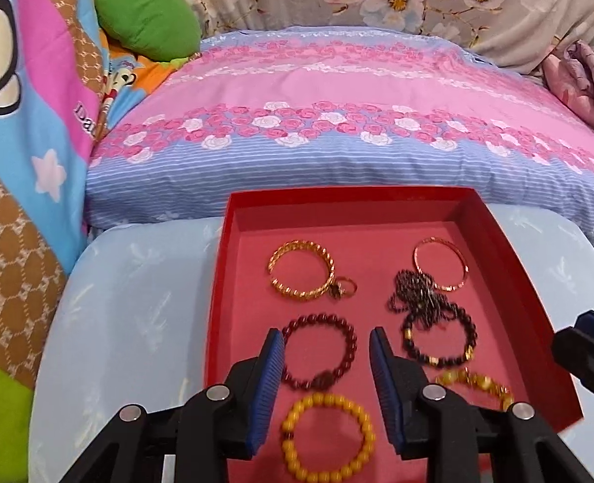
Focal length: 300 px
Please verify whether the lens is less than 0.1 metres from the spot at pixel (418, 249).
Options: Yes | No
No
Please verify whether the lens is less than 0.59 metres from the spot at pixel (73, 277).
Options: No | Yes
Yes
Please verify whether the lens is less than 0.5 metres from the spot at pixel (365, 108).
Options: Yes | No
Yes
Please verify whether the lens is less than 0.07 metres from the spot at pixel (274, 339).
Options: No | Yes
No
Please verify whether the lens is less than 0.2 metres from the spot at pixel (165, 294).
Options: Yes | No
No
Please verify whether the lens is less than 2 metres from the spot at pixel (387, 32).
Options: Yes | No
Yes
